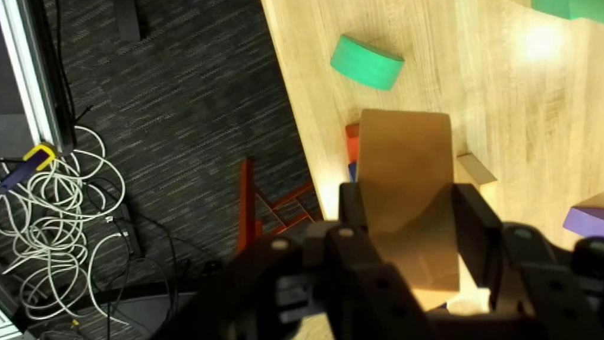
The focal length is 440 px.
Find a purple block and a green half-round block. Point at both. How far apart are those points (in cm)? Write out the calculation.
Purple block: pixel (590, 221), depth ≈ 63.1 cm
Green half-round block: pixel (368, 65), depth ≈ 47.1 cm
Difference in the image plane ≈ 38.5 cm
Depth difference = 63.1 - 47.1 = 16.0 cm
Total distance = √(difference in the image plane² + depth difference²) = √(38.5² + 16.0²) = 41.7 cm
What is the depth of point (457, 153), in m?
0.58
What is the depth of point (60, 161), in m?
1.49
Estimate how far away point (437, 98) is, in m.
0.54
